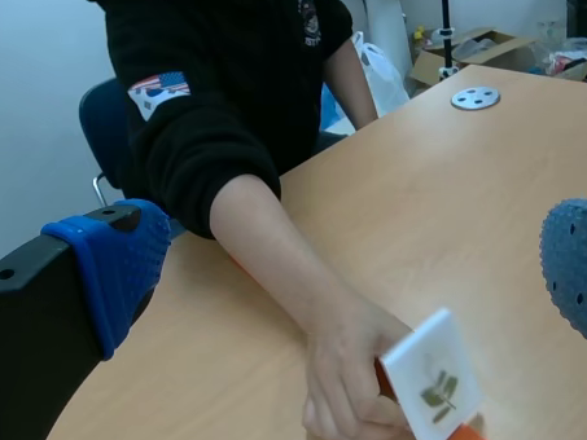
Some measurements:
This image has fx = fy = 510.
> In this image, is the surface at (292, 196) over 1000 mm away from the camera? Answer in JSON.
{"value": false}
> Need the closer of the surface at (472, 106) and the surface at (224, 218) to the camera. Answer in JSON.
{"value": "surface at (224, 218)"}
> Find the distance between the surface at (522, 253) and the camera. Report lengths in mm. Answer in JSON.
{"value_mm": 513}
